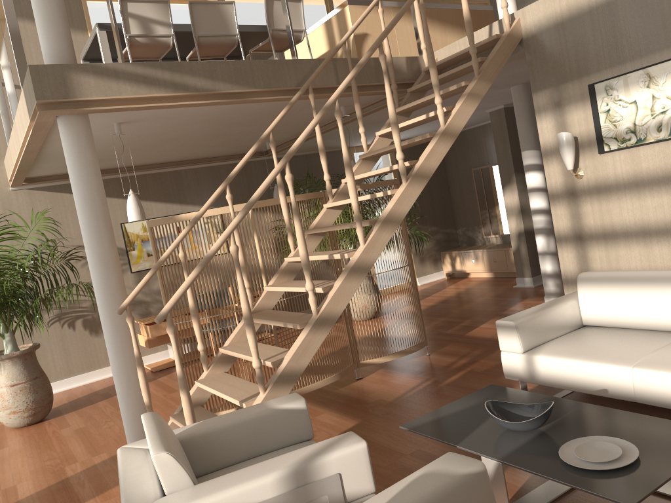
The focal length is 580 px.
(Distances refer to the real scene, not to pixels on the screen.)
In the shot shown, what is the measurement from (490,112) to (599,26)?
380 centimetres

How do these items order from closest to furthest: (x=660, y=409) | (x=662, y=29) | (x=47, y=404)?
(x=660, y=409) < (x=662, y=29) < (x=47, y=404)

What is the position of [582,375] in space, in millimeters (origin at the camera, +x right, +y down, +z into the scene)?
(1381, 695, 3253)

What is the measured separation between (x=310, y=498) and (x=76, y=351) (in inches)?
221

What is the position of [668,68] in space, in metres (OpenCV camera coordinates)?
(2.06, -1.14, 3.60)

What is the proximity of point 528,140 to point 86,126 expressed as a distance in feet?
14.2

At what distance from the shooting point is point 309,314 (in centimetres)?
367

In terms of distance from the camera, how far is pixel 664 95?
365cm

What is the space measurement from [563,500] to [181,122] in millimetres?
4152

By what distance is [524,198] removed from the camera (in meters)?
7.64

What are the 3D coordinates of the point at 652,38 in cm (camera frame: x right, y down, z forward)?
(200, -134, 366)

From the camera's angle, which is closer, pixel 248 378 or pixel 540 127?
pixel 540 127

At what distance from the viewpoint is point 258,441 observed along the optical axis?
2749 millimetres

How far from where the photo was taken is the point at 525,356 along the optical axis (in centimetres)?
358

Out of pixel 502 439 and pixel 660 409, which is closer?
pixel 502 439

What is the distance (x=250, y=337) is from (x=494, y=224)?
699cm

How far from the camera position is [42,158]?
5.57 metres

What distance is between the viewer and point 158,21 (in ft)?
16.3

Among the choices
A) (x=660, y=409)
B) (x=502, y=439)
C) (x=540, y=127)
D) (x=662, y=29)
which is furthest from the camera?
(x=540, y=127)

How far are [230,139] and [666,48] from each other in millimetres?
4424

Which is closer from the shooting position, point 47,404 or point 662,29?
point 662,29

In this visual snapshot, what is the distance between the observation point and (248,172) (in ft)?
26.7

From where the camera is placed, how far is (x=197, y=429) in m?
2.70
